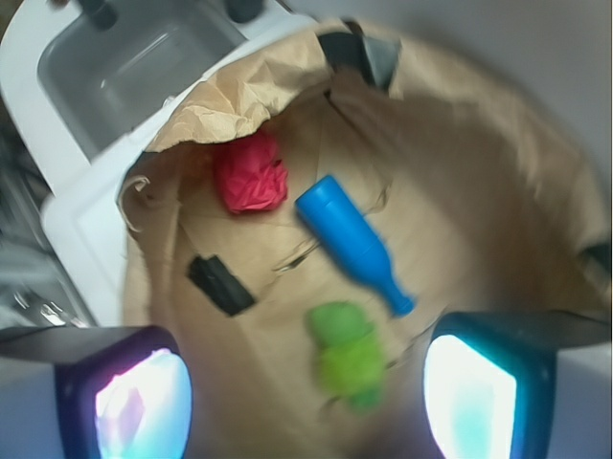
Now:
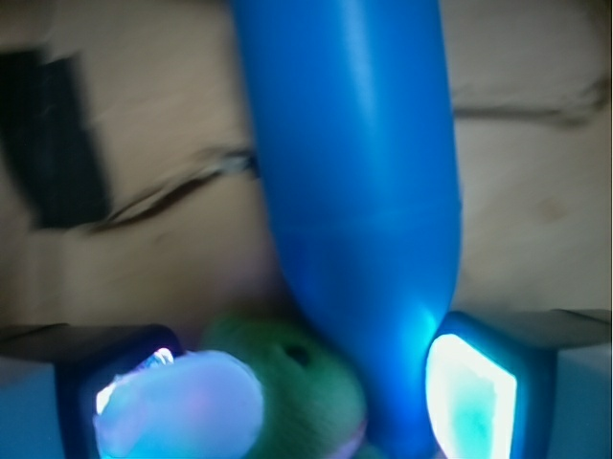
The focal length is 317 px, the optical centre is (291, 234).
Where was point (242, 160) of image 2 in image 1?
[290, 265]
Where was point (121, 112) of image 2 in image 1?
[242, 265]
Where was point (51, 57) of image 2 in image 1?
[205, 257]
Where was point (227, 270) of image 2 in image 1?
[301, 302]
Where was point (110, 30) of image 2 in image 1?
[223, 238]
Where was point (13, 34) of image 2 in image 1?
[180, 251]
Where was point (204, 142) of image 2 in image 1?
[275, 264]
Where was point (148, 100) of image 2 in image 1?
[250, 258]
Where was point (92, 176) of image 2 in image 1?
[242, 291]
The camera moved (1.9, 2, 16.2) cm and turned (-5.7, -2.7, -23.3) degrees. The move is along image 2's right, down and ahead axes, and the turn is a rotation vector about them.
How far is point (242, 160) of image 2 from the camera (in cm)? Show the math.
In image 1: (290, 265)
Lens distortion: small
With the camera's turn undone = (290, 265) rotated by (5.7, 2.7, 23.3) degrees = (299, 234)
Parallax in y = 234 - 160 = 74 px
Pixels from centre = 234 - 234 = 0 px
Depth = (focal length × move down - pixels from centre × move ahead) / parallax = (317 × 2 - 0 × 16.2) / 74 = (634 - 0) / 74 = 634 / 74 = 8.6 cm
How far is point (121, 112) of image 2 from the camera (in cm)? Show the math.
In image 1: (242, 265)
Lens distortion: too large to triangulate
Depth ≈ 8.6 cm
